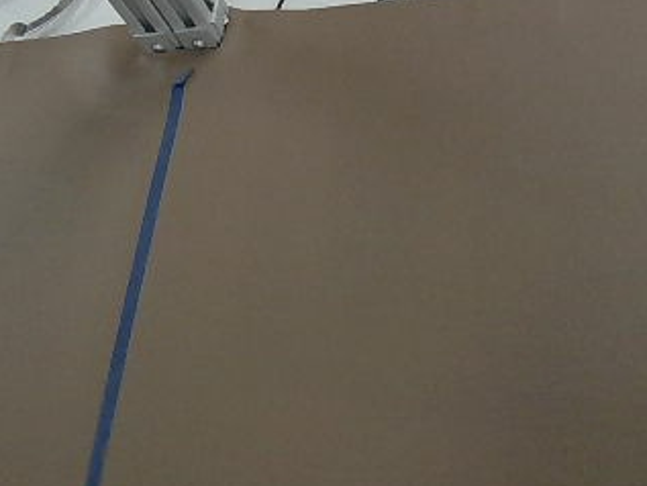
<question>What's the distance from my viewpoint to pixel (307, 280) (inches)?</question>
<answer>approx. 22.3 inches</answer>
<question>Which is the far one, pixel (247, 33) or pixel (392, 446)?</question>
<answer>pixel (247, 33)</answer>
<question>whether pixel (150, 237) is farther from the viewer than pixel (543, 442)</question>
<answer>yes</answer>
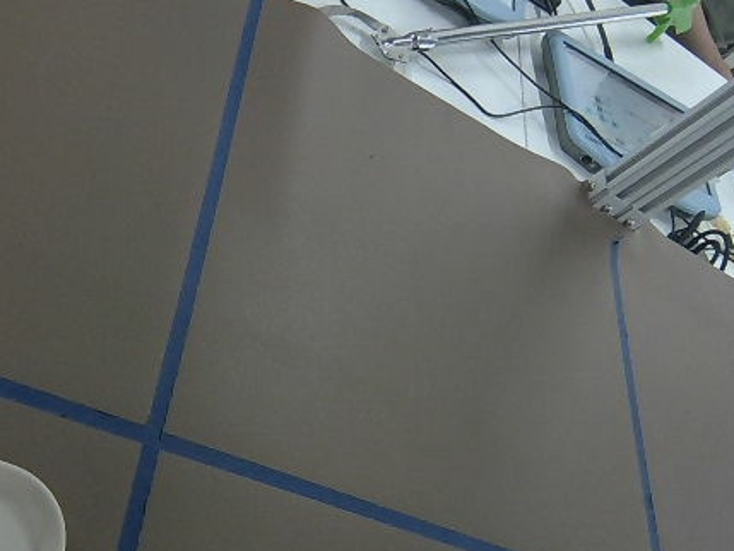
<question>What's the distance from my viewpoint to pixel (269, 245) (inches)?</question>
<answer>approx. 20.5 inches</answer>
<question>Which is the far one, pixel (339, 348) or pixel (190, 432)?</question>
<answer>pixel (339, 348)</answer>
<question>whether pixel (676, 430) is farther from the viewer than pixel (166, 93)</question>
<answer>yes</answer>
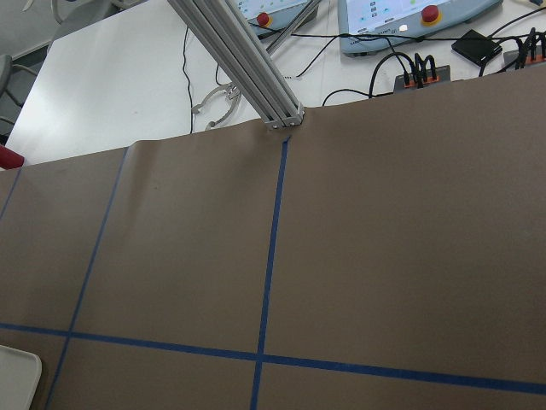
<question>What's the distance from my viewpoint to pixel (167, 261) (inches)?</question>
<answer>approx. 26.8 inches</answer>
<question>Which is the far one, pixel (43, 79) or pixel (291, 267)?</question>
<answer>pixel (43, 79)</answer>
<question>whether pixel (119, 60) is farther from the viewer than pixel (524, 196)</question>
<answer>yes</answer>
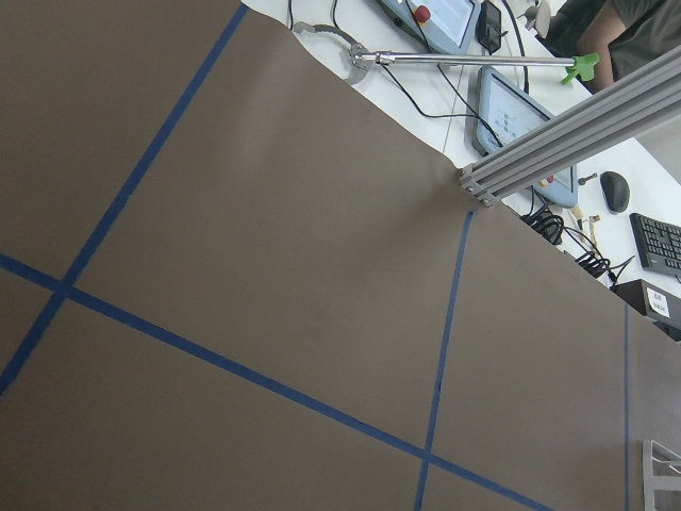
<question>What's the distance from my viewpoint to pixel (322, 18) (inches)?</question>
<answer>approx. 32.3 inches</answer>
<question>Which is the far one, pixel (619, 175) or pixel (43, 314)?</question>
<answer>pixel (619, 175)</answer>
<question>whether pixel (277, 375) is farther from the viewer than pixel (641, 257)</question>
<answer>no</answer>
